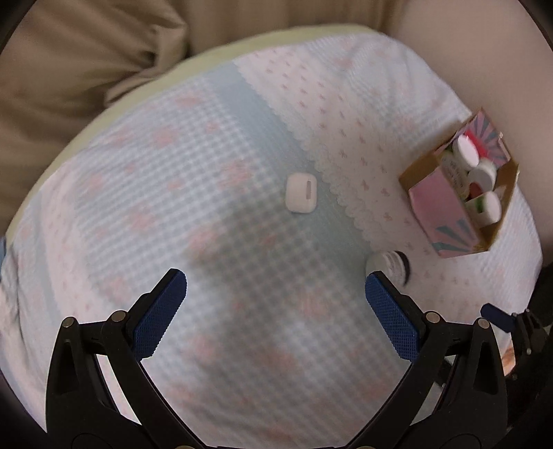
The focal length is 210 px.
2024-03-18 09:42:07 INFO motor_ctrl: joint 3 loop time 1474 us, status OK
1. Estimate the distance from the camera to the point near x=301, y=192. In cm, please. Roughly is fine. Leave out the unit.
29
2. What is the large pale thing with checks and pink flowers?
A patterned cloth, like a bedspread
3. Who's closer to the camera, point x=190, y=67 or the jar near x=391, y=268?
jar near x=391, y=268
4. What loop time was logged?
1474 us
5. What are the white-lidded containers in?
An open cardboard box
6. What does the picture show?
A black gripper with blue pads hovers over a pale patterned cloth with a small white case, a round white object and an open box of containers on it.
